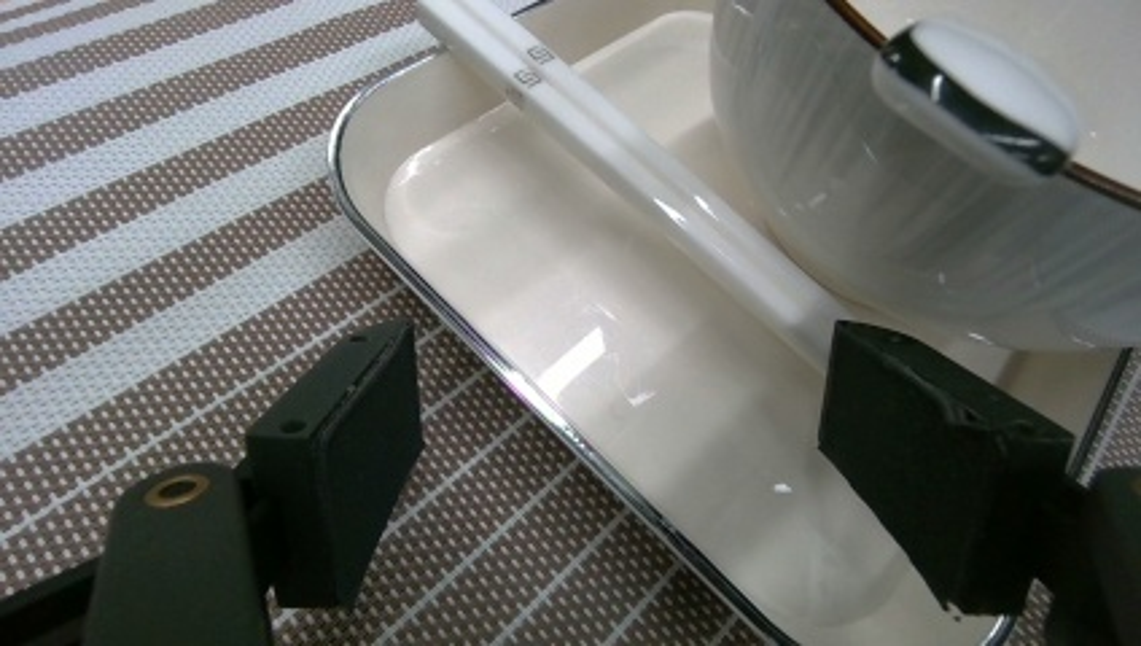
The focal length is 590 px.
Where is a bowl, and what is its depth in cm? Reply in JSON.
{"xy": [835, 173], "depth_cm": 8.6}
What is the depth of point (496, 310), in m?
0.12
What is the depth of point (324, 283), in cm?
12.0
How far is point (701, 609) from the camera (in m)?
0.10
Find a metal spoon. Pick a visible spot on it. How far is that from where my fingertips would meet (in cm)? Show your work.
Where the fingertips would meet: at (620, 362), depth: about 11.4 cm
Metal spoon: at (978, 87), depth: about 4.6 cm
Ahead = object depth - fingertip depth = 4.6 - 11.4 = -6.8 cm
Right of the fingertips: about 2.3 cm
Down from the fingertips: about -2.6 cm
Total distance = sqrt(ahead^2 + right^2 + down^2) = sqrt((-6.8)^2 + 2.3^2 + (-2.6)^2) = 7.6 cm
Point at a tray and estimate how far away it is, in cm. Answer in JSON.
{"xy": [458, 213], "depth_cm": 13.0}
